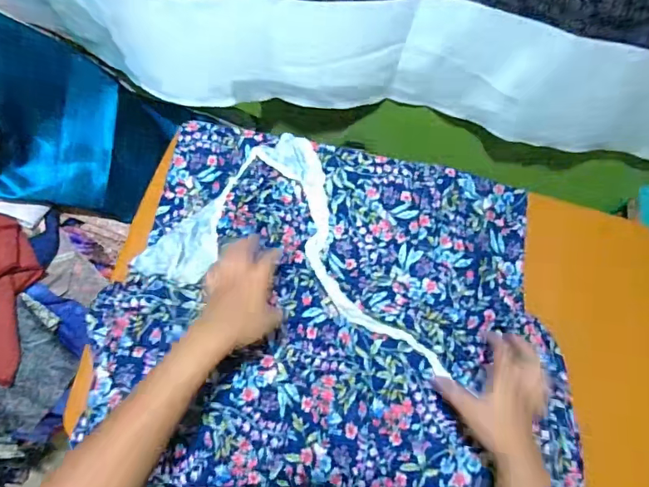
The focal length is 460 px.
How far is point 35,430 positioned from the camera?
0.749 m

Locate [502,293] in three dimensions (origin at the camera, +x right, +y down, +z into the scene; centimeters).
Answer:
(24.2, 6.9, 65.4)

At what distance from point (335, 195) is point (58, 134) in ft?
1.670

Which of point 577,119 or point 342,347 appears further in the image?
point 577,119

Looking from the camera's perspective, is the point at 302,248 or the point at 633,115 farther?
the point at 633,115

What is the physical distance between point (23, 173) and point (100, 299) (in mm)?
296

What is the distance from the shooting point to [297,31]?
0.733 metres

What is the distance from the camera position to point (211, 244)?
2.023 ft

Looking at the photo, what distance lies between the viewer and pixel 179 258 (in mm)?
602

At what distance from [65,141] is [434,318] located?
0.677 m

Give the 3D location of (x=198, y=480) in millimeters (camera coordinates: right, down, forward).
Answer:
(-145, 272, 521)

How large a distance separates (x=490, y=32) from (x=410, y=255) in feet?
1.271

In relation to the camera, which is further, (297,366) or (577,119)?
(577,119)

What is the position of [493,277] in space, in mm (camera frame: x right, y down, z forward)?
(231, 48, 657)

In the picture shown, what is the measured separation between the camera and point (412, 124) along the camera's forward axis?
1024 mm

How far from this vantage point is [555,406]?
58.9 centimetres

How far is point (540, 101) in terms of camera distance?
801 millimetres

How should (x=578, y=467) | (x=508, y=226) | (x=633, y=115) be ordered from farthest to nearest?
(x=633, y=115) → (x=508, y=226) → (x=578, y=467)

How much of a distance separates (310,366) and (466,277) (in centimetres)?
24.6

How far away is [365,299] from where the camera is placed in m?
0.607

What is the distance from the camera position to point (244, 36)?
0.731 meters

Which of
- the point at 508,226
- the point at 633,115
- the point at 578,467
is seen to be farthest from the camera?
the point at 633,115

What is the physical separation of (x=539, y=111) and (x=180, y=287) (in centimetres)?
65.4
